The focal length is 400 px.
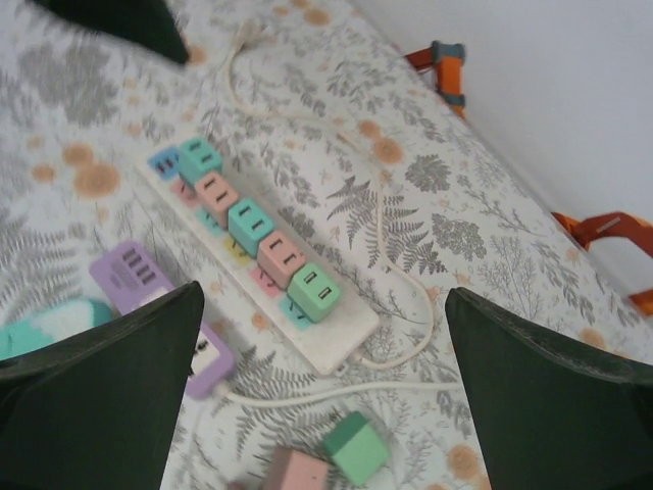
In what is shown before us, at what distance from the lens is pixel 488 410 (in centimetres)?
11.1

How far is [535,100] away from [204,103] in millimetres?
407

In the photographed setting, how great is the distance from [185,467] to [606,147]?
1.722 ft

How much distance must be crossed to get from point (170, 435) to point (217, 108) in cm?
45.5

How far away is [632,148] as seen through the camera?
0.41 m

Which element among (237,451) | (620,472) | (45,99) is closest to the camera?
(620,472)

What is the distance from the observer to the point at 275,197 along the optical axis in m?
0.46

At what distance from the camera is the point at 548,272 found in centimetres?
46.9

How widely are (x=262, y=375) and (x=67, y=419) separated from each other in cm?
31.2

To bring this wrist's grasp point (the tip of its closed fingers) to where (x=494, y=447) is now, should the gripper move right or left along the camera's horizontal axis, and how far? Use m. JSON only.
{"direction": "right", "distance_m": 0.046}

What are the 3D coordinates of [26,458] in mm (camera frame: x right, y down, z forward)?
(-50, 36, 66)

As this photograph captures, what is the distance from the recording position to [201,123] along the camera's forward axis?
1.611 ft

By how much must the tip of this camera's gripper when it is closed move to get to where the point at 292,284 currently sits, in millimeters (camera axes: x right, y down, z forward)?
(-29, 16, 194)

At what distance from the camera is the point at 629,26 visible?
0.37m

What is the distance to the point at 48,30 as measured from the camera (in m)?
0.52

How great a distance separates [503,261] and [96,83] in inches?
21.29

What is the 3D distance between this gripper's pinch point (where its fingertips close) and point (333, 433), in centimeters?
24.4

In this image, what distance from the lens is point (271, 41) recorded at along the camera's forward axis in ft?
1.88

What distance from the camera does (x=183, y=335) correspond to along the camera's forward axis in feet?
0.43

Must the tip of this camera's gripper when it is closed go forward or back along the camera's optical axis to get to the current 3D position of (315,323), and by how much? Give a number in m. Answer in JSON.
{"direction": "forward", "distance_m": 0.221}

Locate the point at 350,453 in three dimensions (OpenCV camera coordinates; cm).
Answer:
(1.8, 17.4, 33.0)

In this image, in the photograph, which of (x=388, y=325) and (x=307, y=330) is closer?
(x=307, y=330)

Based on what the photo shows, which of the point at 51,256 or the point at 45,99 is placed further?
the point at 45,99

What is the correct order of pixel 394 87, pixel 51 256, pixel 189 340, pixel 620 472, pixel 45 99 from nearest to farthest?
pixel 620 472 → pixel 189 340 → pixel 51 256 → pixel 45 99 → pixel 394 87

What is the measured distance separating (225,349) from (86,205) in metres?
0.23

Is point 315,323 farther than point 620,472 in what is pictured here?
Yes

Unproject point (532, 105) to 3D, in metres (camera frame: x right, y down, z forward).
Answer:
(0.249, -0.168, 0.487)
